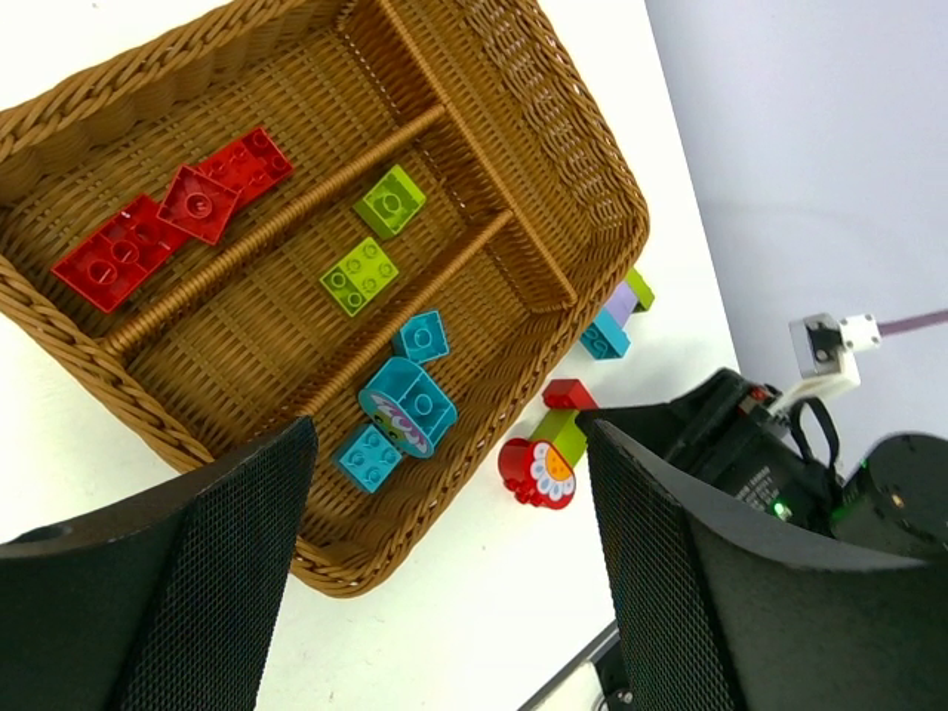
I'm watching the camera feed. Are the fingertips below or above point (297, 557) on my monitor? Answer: above
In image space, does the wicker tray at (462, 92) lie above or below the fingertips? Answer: above
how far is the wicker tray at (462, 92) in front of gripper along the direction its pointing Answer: 369 millimeters
